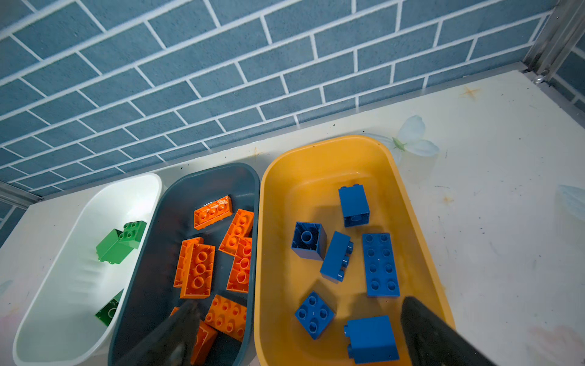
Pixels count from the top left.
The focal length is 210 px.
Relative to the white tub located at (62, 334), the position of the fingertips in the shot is higher.
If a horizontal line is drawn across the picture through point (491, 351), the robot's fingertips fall above it.
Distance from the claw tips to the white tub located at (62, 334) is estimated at 15.1 inches.
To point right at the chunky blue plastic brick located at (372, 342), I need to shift 2.7 inches right and 4.4 inches down.
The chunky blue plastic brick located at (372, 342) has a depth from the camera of 7.3 inches.
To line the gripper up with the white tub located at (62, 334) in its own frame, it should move 12.3 inches left and 7.7 inches down.
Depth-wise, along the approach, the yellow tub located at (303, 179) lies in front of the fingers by 9.2 inches.
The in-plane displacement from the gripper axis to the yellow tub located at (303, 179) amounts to 0.5 inches right and 1.7 inches down.
